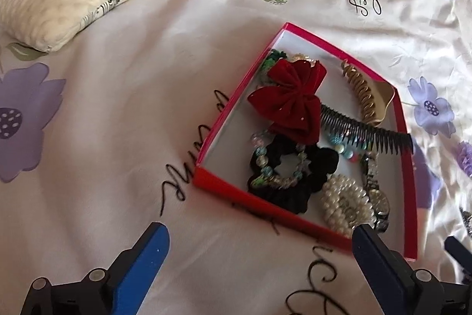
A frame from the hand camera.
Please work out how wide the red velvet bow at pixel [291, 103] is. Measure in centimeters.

about 6.7 cm

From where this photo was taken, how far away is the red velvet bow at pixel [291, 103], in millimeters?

about 212 mm

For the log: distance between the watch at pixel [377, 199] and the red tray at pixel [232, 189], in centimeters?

about 15.1 cm

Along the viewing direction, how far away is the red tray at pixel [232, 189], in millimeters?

about 153 mm

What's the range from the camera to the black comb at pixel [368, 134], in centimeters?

about 24.4 cm

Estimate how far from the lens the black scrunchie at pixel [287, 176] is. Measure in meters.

about 0.190 m

